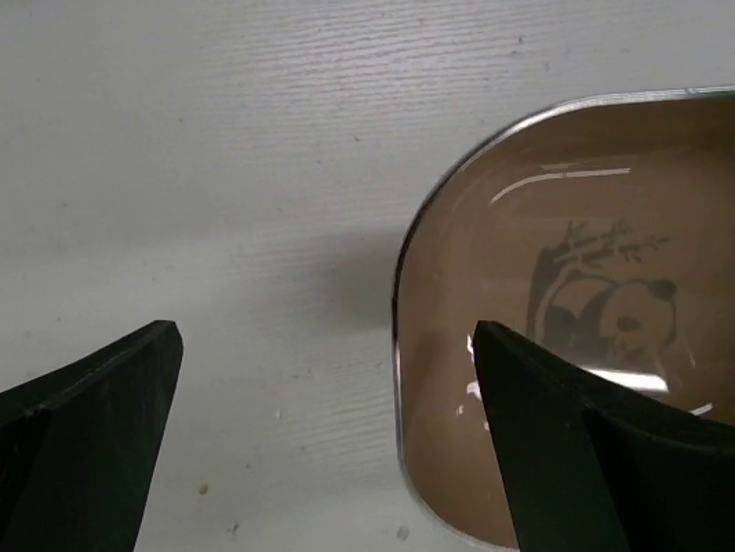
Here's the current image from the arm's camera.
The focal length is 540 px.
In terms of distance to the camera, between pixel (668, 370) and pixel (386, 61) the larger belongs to pixel (386, 61).
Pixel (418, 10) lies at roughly 25 centimeters from the camera.
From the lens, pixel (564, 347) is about 18 centimeters away.
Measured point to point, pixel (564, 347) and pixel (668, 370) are 4 centimeters apart.
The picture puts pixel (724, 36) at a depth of 29 centimeters.
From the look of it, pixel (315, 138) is 25 centimeters from the camera.
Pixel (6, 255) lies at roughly 23 centimeters from the camera.
